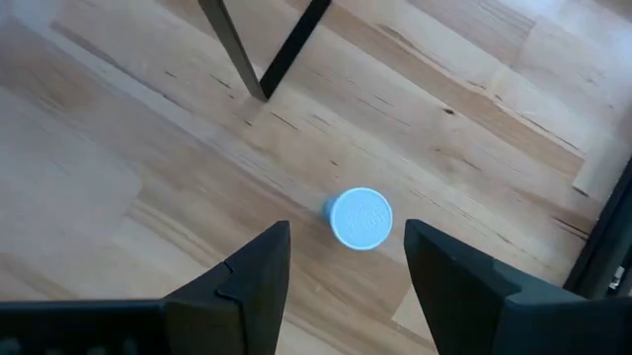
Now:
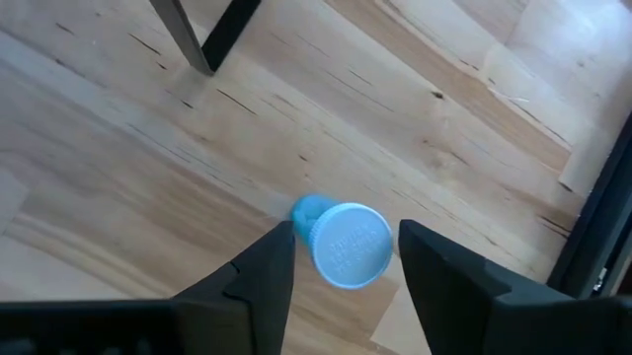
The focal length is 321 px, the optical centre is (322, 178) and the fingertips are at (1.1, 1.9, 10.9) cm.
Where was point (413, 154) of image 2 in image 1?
[427, 160]
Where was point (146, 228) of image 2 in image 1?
[217, 215]
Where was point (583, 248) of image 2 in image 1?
[598, 250]
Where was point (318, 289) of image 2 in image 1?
[346, 271]
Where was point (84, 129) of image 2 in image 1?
[178, 142]
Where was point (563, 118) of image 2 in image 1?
[574, 129]
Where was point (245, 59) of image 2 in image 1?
[291, 89]
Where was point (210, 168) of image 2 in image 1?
[263, 170]
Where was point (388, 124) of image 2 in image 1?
[405, 136]
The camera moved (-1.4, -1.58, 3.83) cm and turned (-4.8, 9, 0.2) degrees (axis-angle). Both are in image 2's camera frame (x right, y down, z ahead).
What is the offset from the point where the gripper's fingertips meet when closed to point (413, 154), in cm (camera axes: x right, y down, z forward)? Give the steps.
Match in image 1: (427, 160)
Lens distortion: small
Without the rotation = (427, 160) rotated by (4.8, -9, -0.2) degrees = (374, 134)
Shift in x = 374 - 413 = -39 px
Pixels from centre = 374 - 322 = 52 px
Depth = (focal length * move right - pixels from centre * move ahead) / shift = (321 * (-1.4) - 52 * 3.83) / (-39) = (-449.4 - 199.16) / (-39) = -648.56 / (-39) = 16.6 cm
Right of the camera = (x - centre x) * depth / focal length = (413 - 322) * 16.6 / 321 = 4.7 cm
Down from the camera = (y - centre y) * depth / focal length = (154 - 178) * 16.6 / 321 = -1.2 cm
Offset = (right, down, depth) - fingertips = (4.7, -1.2, 16.6) - (1.1, 1.9, 10.9) = (3.6, -3.1, 5.7) cm
Is that point where the fingertips would close? no
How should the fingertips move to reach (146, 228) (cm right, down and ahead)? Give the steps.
Match in image 1: (217, 215)
Lens distortion: small
Without the rotation = (217, 215) rotated by (4.8, -9, -0.2) degrees = (159, 190)
Shift in y = 190 - 228 = -38 px
Pixels from centre = 190 - 178 = 12 px
Depth = (focal length * move down - pixels from centre * move ahead) / shift = (321 * (-1.58) - 12 * 3.83) / (-38) = (-507.18 - 45.96) / (-38) = -553.14 / (-38) = 14.6 cm
Right of the camera = (x - centre x) * depth / focal length = (146 - 322) * 14.6 / 321 = -8.0 cm
Down from the camera = (y - centre y) * depth / focal length = (228 - 178) * 14.6 / 321 = 2.3 cm
Offset = (right, down, depth) - fingertips = (-8.0, 2.3, 14.6) - (1.1, 1.9, 10.9) = (-9.1, 0.4, 3.7) cm
Is that point where the fingertips would close? no
